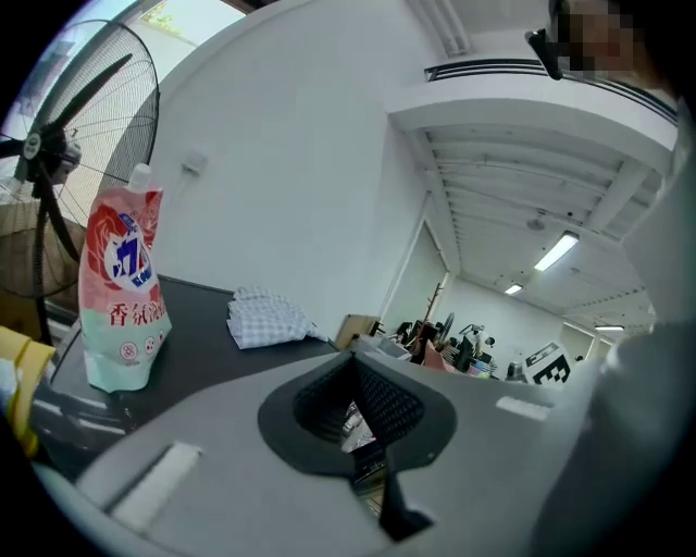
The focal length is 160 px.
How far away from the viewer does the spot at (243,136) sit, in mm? 514 mm.
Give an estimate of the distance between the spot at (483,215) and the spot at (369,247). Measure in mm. Estimated: 1997 mm.
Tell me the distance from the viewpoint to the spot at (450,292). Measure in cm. Its depth is about 448.6 cm.
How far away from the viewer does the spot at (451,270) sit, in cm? Maybe 452.6 cm.
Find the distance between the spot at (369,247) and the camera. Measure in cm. 137.1 cm or so.
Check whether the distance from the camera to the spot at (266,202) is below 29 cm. No
